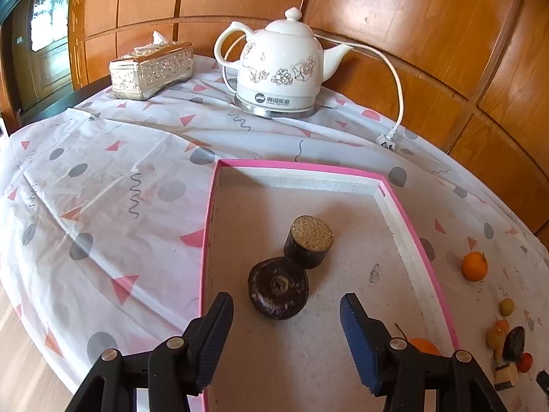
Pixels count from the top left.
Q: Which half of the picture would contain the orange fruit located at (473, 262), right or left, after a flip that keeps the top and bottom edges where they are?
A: left
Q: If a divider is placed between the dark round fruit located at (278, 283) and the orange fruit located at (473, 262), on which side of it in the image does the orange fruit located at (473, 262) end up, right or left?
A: right
